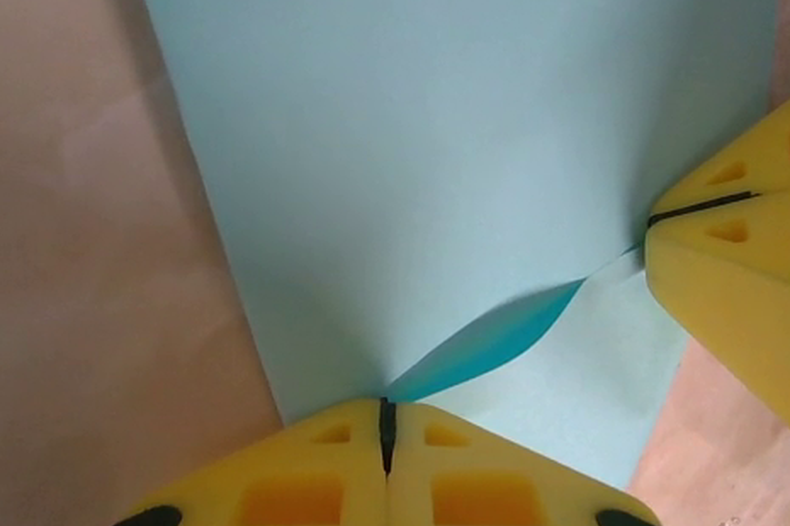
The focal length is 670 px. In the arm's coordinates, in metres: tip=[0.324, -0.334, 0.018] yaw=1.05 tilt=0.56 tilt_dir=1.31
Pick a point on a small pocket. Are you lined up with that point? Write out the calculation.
Small pocket: at (488, 350)
Going straight down, the gripper lands at: (380, 428)
Gap right in the picture ≈ 0.019 m
Gap up in the picture ≈ 0.007 m
Picture right, in the arm's axes = (cos(yaw), sin(yaw)) = (cos(1.05), sin(1.05)) = (0.498, 0.867)
Picture up, in the arm's axes = (-sin(yaw), cos(yaw)) = (-0.867, 0.498)
Move = gap right × picture right + gap up × picture up = 0.019 × (0.498, 0.867) + 0.007 × (-0.867, 0.498) = (0.003, 0.020) m
New position = tip + move = (0.324, -0.334) + (0.003, 0.020) = (0.327, -0.314) m
Distance to move = √(0.003² + 0.020²) = 0.02022 m
Lined up (within 0.02 m)? 0.02022 ≥ 0.02, so no
